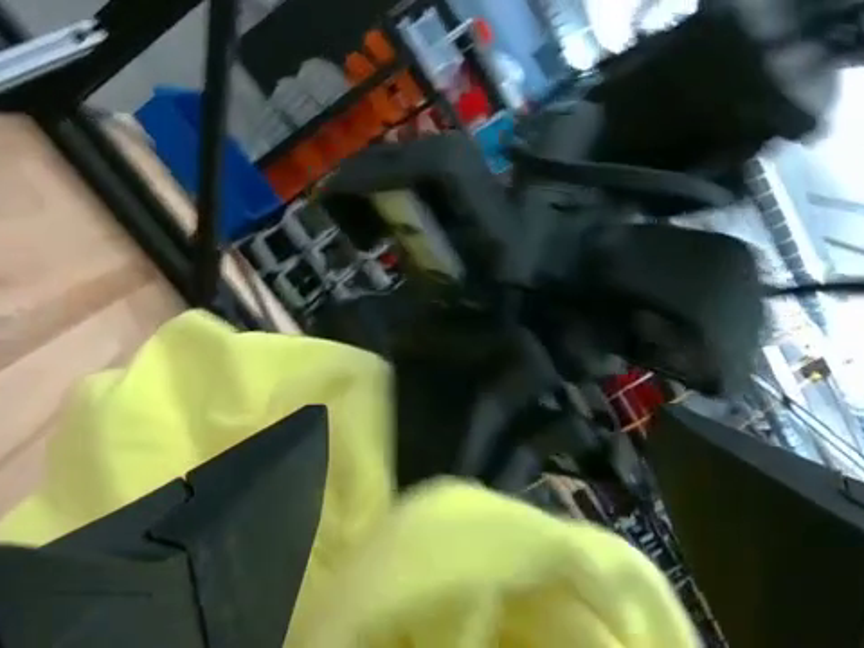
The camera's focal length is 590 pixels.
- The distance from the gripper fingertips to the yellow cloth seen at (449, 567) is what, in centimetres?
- 2.7 cm.
